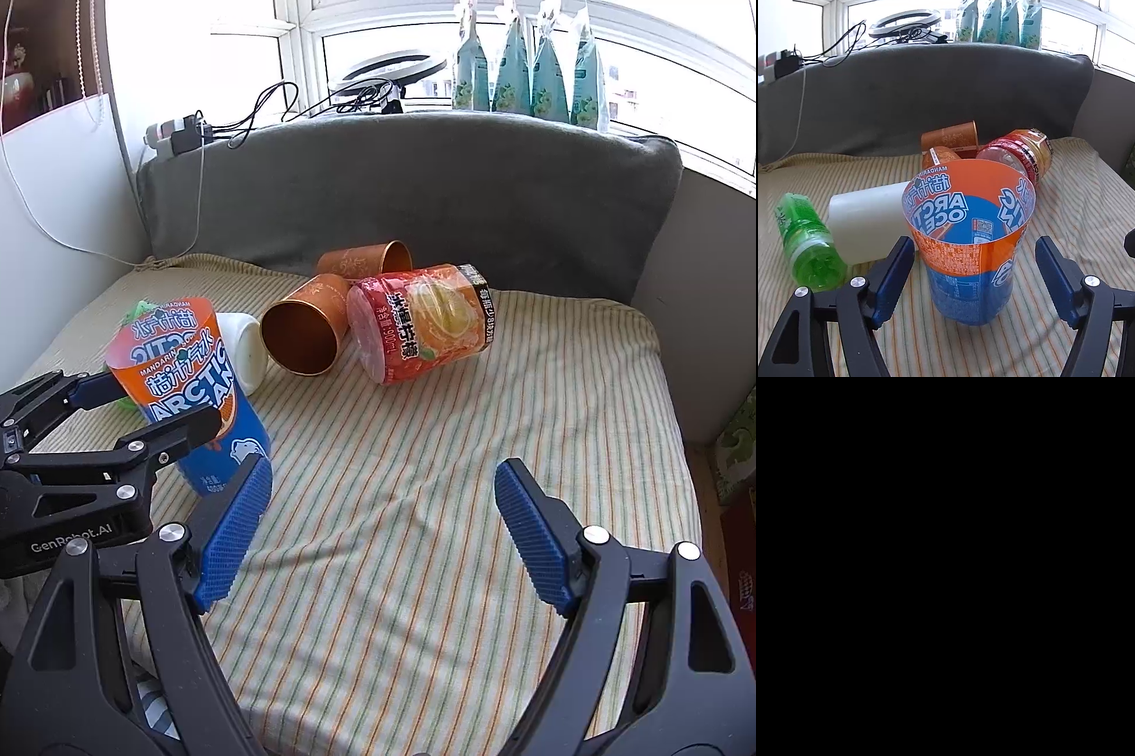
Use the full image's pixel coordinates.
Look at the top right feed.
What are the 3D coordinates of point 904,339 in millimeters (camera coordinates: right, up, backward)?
(-40, -127, -144)

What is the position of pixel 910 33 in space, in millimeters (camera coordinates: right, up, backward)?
(-92, 341, -375)

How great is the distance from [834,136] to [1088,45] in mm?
1488

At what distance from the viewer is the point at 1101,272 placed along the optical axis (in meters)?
0.171

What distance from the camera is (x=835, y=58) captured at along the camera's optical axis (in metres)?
0.308

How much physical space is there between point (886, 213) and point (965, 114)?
0.294 metres

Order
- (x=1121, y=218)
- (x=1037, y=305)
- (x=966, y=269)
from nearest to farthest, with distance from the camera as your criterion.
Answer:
(x=966, y=269) → (x=1037, y=305) → (x=1121, y=218)

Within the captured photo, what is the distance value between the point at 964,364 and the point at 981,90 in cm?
41.9

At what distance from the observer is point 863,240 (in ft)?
0.571

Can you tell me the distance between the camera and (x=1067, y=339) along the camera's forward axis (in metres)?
0.125

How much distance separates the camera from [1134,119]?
0.418 m

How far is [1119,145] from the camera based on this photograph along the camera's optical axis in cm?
47.5

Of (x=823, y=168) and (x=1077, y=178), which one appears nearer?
(x=1077, y=178)

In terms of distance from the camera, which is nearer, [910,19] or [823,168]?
[823,168]

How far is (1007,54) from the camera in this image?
334 mm

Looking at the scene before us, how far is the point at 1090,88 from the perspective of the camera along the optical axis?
36.9 centimetres

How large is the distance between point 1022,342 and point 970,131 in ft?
0.887
